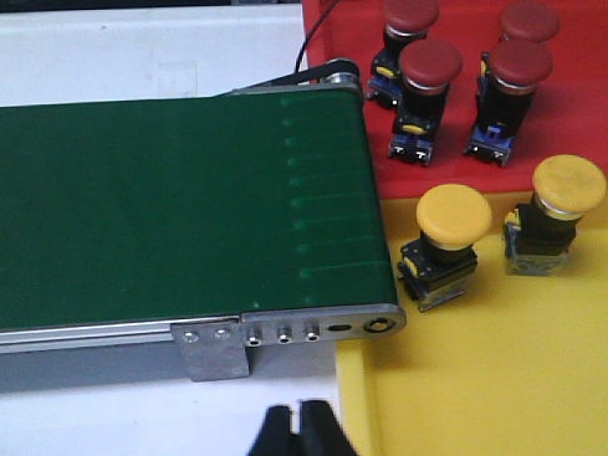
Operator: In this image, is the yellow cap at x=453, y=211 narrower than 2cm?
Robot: no
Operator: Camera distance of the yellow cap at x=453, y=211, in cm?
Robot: 31.1cm
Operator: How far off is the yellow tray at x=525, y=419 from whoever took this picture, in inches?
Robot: 13.1in
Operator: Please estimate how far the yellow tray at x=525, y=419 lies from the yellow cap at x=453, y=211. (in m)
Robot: 0.121m
